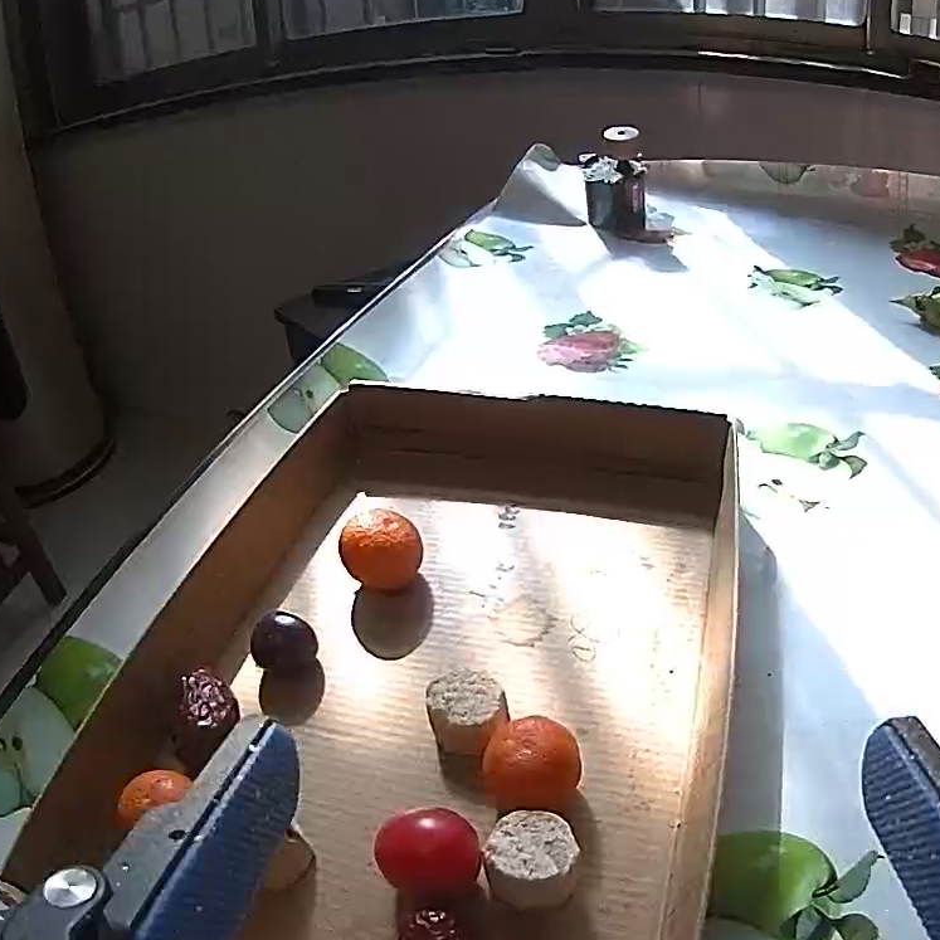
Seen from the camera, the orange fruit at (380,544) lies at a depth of 306 millimeters.
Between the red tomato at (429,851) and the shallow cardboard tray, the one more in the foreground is the red tomato.
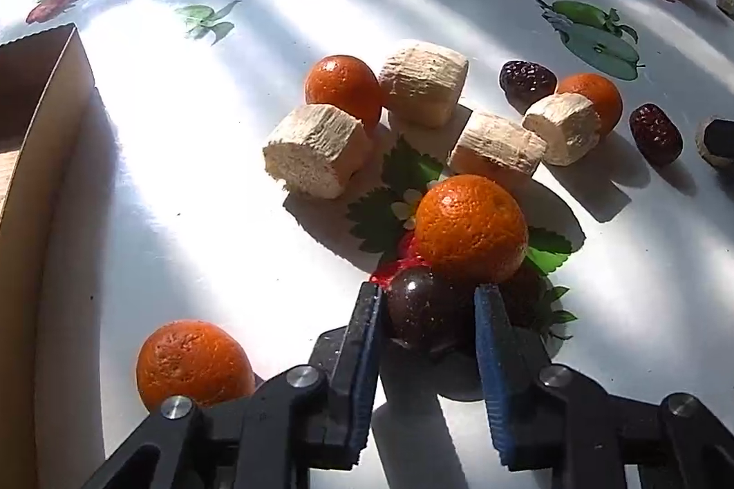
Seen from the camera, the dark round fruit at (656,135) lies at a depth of 179 millimeters.
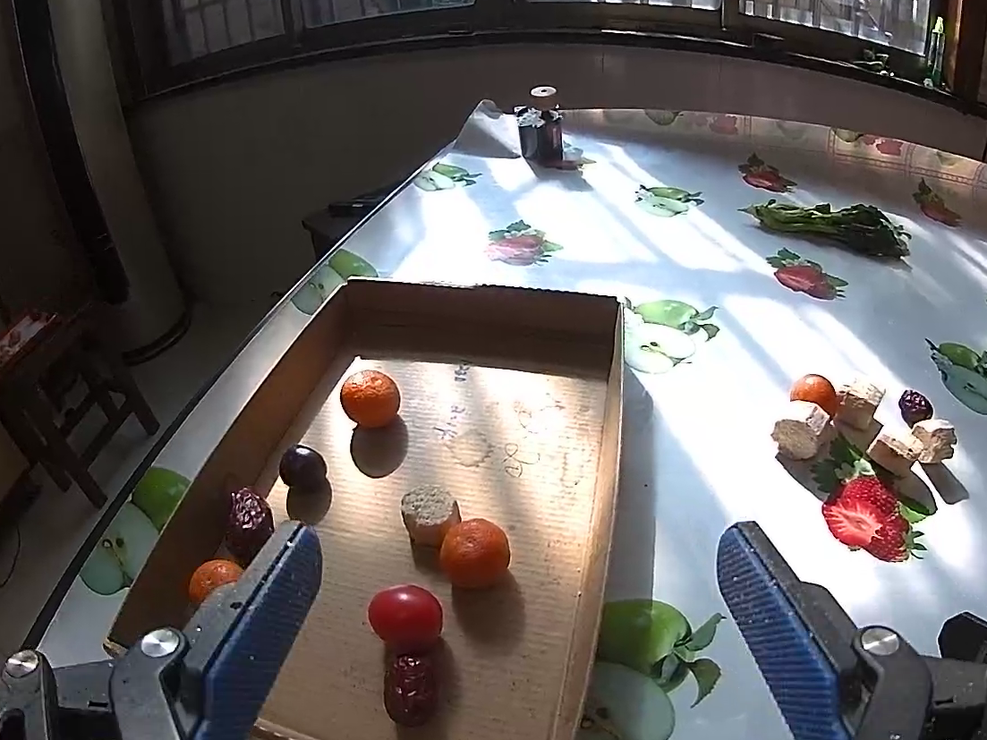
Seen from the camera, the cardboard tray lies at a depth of 352 millimeters.
